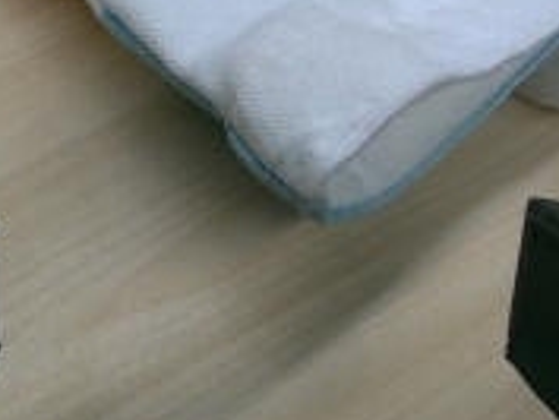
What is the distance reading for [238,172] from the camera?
0.159 metres

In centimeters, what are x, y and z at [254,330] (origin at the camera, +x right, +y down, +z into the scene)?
(-0.6, 2.5, 14.4)

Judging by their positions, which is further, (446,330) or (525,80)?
(525,80)

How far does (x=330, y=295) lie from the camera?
0.149 meters

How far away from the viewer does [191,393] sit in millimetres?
137

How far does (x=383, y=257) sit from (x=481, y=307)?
0.075ft

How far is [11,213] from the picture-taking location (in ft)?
0.481

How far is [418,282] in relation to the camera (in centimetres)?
15.3

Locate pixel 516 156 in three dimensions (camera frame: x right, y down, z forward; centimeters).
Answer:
(5.6, -1.3, 17.0)

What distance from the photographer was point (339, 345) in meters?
0.145

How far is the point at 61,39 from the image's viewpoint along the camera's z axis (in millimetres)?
168

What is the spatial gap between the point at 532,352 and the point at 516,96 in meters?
0.096

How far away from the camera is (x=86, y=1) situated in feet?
0.514

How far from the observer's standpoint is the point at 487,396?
14.6cm

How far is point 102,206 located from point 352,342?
6.1cm

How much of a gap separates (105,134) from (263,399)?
0.070 metres

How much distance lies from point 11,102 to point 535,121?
12.8cm

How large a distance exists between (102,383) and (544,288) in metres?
0.084

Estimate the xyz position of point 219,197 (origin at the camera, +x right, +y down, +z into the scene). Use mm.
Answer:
(-14, -3, 155)

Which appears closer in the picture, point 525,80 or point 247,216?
point 247,216
